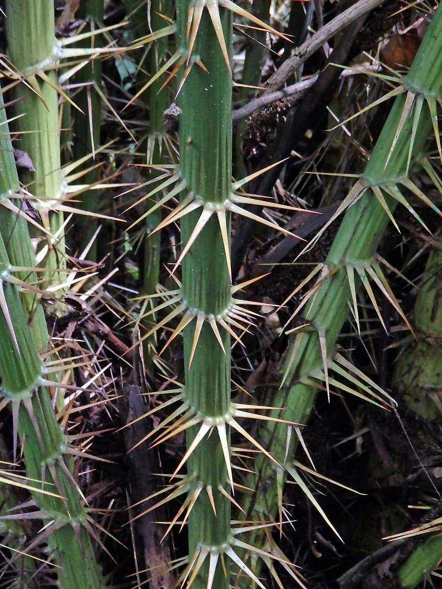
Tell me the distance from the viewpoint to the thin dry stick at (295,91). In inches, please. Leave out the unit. 34.3
